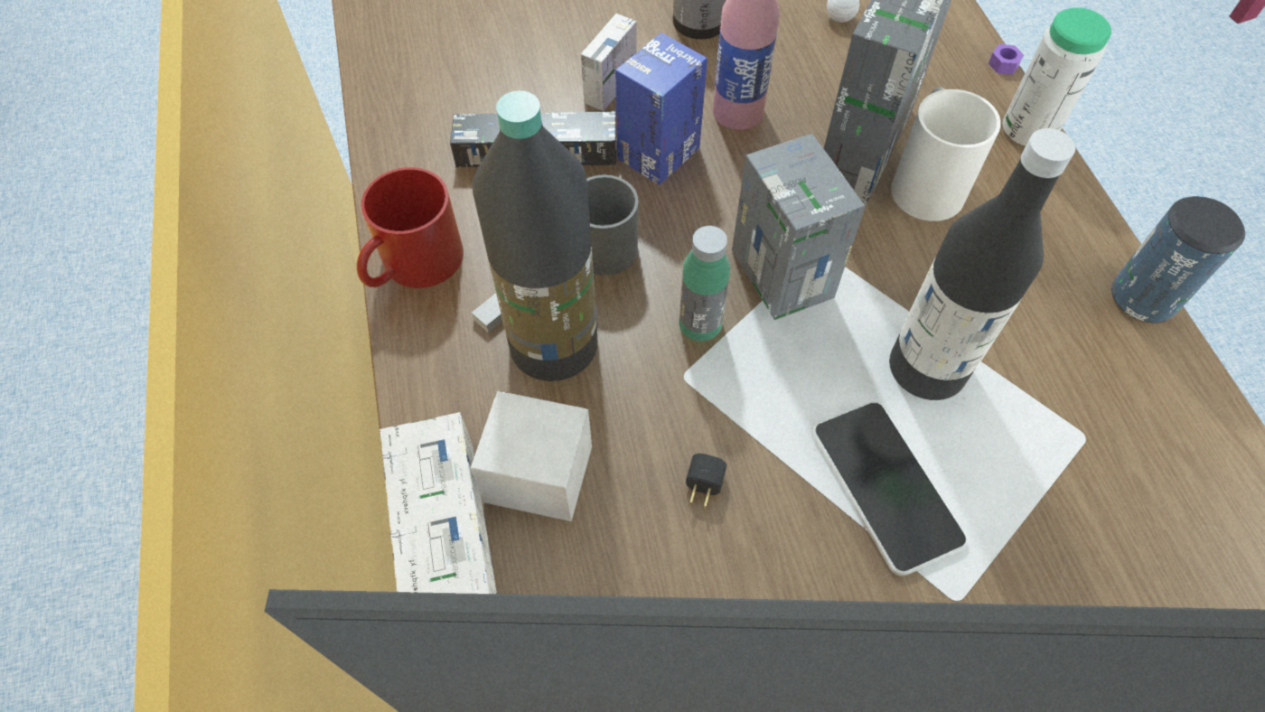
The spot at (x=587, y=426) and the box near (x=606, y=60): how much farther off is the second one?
0.218 m

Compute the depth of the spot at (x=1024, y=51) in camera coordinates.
2.008 m

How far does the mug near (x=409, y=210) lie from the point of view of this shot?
0.935 m

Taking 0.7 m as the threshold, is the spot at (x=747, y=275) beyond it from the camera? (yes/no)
Yes

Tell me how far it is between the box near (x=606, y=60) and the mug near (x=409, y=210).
0.277 m

